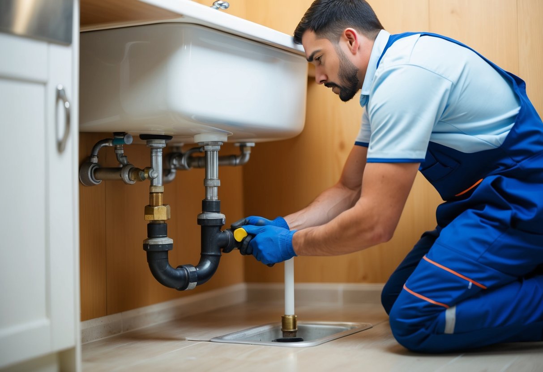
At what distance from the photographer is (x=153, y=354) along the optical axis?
1.13m

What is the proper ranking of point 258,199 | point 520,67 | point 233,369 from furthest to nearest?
point 258,199 → point 520,67 → point 233,369

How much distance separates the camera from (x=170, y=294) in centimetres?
155

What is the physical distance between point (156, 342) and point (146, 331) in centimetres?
14

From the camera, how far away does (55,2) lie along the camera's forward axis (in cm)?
79

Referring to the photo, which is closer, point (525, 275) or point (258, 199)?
point (525, 275)

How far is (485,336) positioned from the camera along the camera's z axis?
3.53ft

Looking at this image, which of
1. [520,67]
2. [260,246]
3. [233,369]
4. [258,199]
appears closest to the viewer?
[233,369]

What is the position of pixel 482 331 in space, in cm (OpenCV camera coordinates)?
(37, 26, 107)

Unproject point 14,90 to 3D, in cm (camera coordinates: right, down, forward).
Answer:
(-32, -12, 75)

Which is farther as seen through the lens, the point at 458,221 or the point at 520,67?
the point at 520,67

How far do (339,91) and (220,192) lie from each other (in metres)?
0.59

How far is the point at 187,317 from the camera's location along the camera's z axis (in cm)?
158

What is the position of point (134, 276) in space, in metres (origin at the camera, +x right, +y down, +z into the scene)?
(-0.32, 0.21, 1.43)

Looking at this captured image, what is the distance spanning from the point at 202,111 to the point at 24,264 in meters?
0.45

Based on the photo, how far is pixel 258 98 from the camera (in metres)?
1.24

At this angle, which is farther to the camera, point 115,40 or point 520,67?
point 520,67

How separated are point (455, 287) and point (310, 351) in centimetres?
29

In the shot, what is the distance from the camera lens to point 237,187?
6.09 feet

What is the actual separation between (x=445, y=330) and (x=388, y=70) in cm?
47

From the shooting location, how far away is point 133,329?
1.40 meters

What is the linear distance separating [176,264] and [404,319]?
2.24 ft

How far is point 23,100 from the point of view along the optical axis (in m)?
0.76
